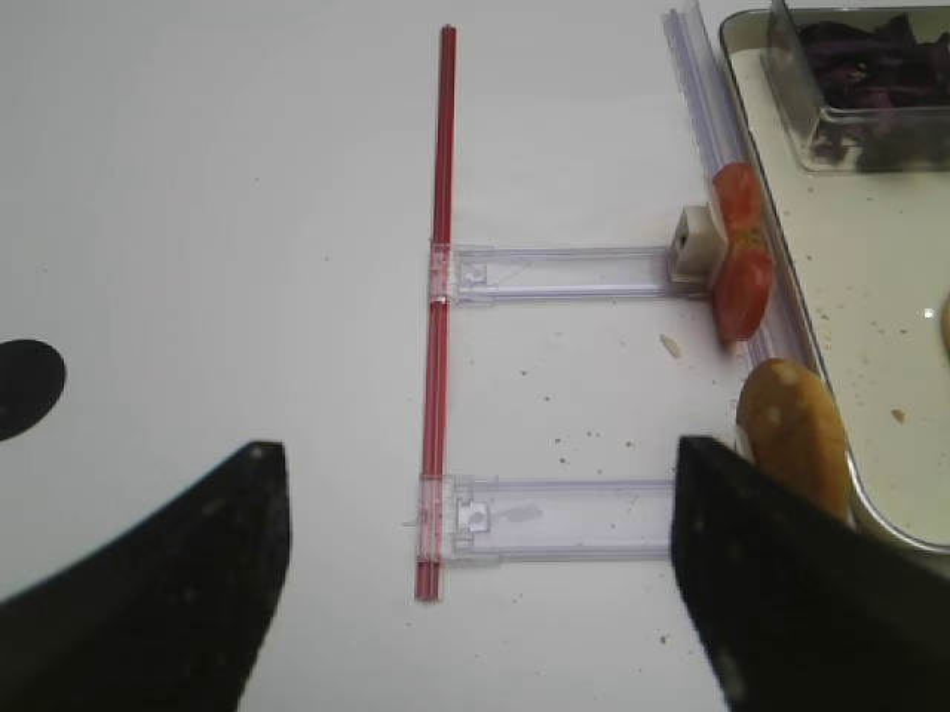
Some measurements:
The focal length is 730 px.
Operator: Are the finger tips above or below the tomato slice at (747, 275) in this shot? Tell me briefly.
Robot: In the shot, the finger tips are below the tomato slice at (747, 275).
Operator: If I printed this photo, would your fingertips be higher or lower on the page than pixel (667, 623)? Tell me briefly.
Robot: The fingertips are higher in the photo.
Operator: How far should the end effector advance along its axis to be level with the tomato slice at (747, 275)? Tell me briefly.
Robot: Something like 226 millimetres.
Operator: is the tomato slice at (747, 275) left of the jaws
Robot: no
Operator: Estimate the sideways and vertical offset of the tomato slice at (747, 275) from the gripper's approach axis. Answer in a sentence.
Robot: It's 129 millimetres to the right and 35 millimetres down.
